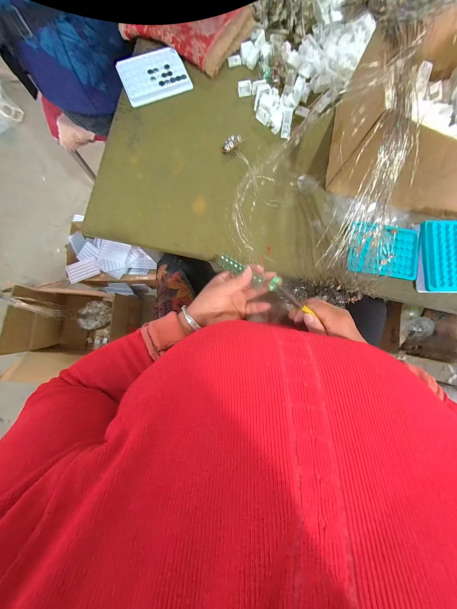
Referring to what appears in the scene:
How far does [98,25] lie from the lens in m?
0.46

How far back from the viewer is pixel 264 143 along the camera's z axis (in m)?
0.41

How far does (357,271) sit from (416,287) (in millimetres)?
123

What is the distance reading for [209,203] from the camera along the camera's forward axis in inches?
15.24

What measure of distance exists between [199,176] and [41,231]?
122.4 cm

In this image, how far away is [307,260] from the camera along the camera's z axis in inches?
14.84

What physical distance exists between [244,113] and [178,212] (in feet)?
0.82

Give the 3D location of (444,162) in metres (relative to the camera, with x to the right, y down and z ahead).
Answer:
(0.304, -0.201, 0.282)

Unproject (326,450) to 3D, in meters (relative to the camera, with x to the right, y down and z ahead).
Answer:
(0.069, 0.103, 0.141)

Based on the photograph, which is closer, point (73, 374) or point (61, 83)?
point (73, 374)

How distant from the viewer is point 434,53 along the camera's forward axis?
0.32 meters

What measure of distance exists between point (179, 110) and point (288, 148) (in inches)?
9.25

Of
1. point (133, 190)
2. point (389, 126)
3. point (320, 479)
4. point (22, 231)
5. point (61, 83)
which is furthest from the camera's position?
point (22, 231)

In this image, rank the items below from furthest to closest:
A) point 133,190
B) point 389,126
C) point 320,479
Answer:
point 133,190 > point 389,126 > point 320,479

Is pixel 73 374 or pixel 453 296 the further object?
pixel 453 296

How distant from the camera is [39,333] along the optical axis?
96.2 cm

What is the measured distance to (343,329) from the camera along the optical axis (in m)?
0.28

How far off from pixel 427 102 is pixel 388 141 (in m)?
0.16

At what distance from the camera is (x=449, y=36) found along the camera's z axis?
0.31 metres

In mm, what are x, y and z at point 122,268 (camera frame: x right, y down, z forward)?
(-495, -169, 935)

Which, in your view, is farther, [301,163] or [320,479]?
[301,163]

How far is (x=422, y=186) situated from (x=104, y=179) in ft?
1.85

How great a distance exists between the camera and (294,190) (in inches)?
15.42
